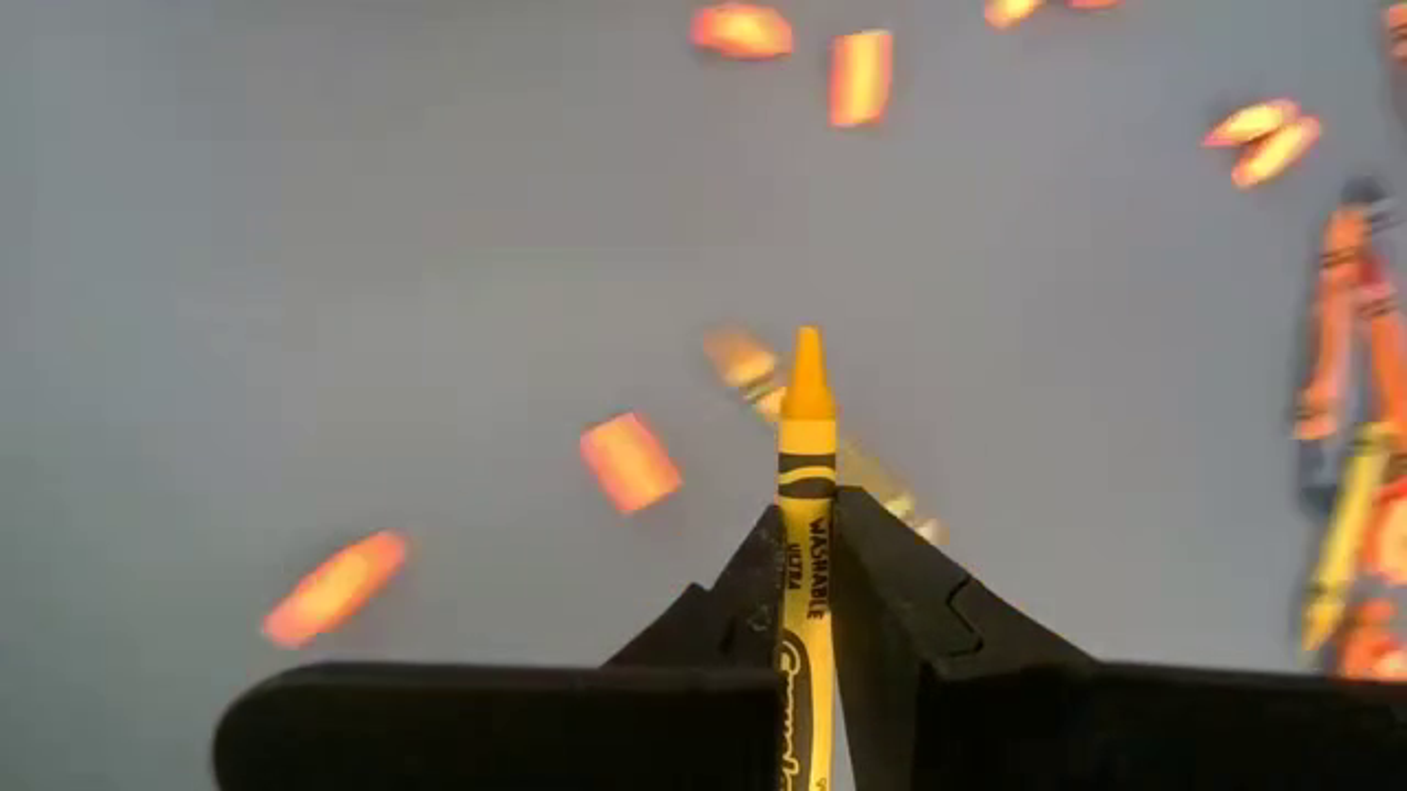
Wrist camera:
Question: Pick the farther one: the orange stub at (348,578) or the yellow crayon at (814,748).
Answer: The farther one is the orange stub.

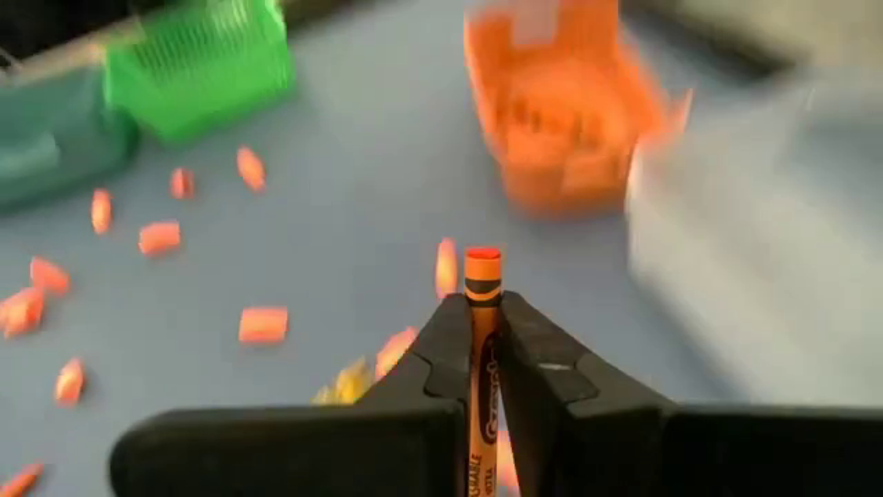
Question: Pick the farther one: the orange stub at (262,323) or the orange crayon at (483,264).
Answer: The farther one is the orange stub.

